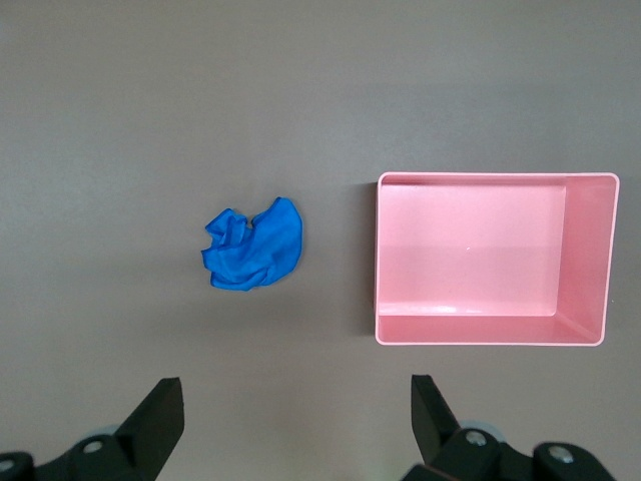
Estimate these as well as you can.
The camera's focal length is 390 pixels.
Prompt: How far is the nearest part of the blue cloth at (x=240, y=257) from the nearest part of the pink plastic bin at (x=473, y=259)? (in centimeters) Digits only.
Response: 11.6

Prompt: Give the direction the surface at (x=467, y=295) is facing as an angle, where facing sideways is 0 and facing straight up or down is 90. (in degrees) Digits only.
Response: 89

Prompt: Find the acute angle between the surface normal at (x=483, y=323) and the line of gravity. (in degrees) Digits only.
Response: 84

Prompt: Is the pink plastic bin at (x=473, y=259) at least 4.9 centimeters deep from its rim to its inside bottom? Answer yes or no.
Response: yes

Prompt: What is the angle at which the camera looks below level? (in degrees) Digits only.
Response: 82

